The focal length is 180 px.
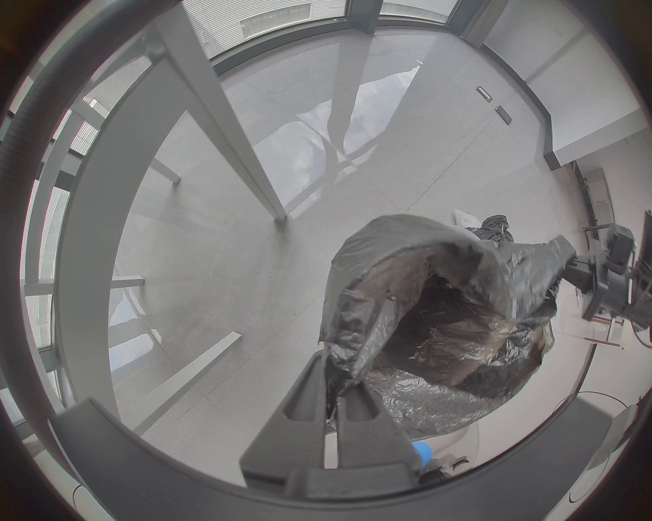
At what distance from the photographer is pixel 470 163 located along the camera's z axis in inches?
18.66

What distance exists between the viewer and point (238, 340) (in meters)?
0.394

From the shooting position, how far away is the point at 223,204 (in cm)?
41.2

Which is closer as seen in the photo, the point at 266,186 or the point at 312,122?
the point at 266,186

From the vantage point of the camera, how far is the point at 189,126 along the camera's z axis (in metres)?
0.407

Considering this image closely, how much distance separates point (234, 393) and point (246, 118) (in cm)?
81.3

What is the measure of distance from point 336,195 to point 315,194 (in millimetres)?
53

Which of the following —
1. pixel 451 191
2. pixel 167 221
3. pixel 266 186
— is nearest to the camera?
pixel 266 186

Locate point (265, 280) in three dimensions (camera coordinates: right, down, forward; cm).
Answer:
(-14.3, 4.6, 41.4)

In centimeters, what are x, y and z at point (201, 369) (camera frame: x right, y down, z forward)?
(-20.7, 18.3, 22.8)

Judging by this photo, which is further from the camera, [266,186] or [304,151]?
[304,151]

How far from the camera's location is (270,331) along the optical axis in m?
0.408

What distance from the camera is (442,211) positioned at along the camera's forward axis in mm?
454

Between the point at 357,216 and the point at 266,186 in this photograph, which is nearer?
the point at 266,186

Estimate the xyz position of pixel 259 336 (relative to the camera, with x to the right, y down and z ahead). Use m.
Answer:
(-0.163, 0.189, 0.405)

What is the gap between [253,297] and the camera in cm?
40.9

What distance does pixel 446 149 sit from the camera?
0.469m

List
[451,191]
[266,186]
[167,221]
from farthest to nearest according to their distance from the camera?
[451,191] > [167,221] > [266,186]

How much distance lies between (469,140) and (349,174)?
559 millimetres

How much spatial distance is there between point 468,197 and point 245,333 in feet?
2.577

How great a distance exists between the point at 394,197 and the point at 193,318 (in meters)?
0.637

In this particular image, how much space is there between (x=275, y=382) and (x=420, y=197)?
646mm

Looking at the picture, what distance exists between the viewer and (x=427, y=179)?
45.6 cm
